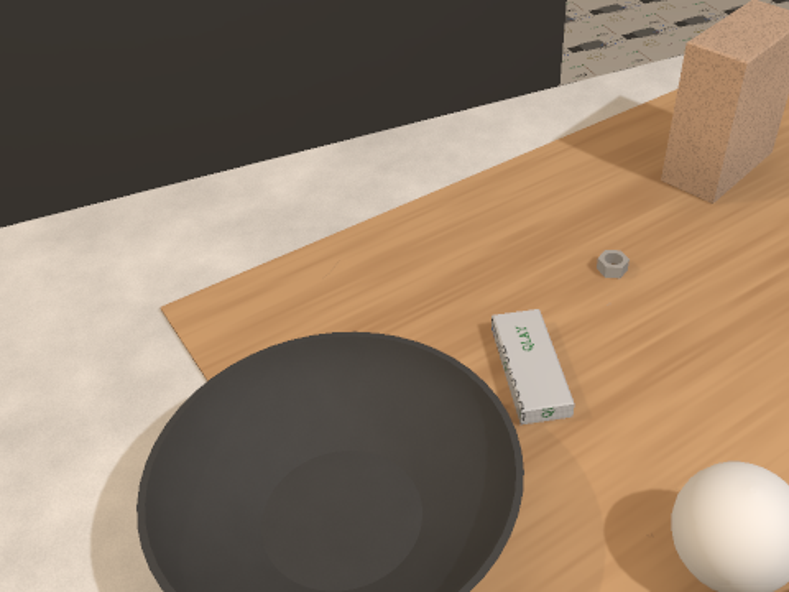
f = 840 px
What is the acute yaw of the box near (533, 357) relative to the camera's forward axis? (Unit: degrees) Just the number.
4
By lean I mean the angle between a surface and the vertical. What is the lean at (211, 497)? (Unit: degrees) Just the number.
53
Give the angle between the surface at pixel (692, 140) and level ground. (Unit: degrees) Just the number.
90
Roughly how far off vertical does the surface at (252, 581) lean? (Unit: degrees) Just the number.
57
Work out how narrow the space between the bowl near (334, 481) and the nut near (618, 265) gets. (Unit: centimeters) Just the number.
11.1
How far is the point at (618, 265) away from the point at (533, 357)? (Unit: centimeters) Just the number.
7.5
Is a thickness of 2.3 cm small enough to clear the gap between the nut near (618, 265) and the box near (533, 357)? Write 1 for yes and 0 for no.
1
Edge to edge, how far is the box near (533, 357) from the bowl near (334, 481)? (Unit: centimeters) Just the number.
2.5
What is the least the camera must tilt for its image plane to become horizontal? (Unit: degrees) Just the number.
47
